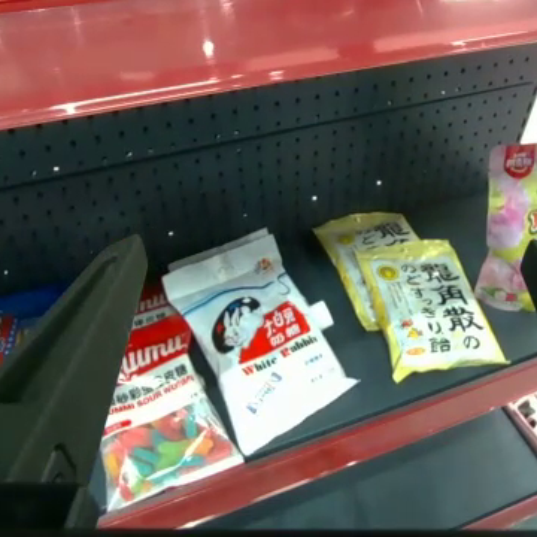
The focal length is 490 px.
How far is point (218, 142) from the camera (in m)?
0.556
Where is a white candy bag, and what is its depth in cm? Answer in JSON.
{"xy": [236, 297], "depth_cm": 54.8}
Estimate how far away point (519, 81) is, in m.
0.659
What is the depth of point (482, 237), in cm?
69.7
